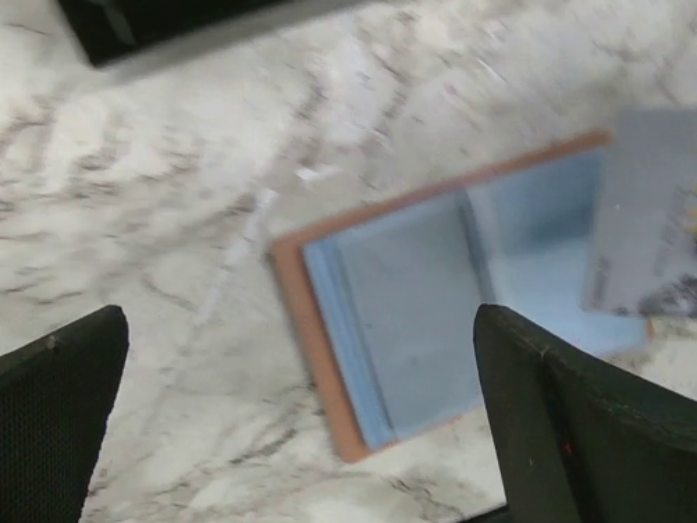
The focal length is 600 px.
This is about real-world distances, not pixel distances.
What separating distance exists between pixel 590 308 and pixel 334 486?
5.39 inches

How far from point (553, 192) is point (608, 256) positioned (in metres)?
0.074

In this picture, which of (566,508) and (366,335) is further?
(366,335)

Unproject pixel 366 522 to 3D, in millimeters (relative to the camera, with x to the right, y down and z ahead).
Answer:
(8, 119, 279)

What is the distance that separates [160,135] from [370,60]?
89mm

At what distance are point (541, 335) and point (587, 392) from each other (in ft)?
0.094

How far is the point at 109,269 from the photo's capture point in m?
0.233

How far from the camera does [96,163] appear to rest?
226 millimetres

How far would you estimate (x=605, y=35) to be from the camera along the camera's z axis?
0.266 metres

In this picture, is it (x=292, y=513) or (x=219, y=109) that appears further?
(x=292, y=513)

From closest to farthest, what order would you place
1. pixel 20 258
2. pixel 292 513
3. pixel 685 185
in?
pixel 685 185
pixel 20 258
pixel 292 513

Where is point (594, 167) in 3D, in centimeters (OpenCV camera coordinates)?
(10.9, -4.2, 26.8)

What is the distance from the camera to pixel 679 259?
19.0cm

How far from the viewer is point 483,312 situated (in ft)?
0.488

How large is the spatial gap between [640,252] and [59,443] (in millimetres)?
171

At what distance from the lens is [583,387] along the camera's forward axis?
0.305ft

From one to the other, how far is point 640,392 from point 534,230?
0.597ft

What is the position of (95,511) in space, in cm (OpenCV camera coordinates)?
(-10.5, 10.3, 24.8)

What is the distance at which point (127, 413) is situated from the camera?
245 mm

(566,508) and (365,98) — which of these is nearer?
(566,508)

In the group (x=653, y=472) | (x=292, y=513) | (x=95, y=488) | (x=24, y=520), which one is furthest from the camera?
(x=292, y=513)

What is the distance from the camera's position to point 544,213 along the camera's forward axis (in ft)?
0.870

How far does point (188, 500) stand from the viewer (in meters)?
0.257
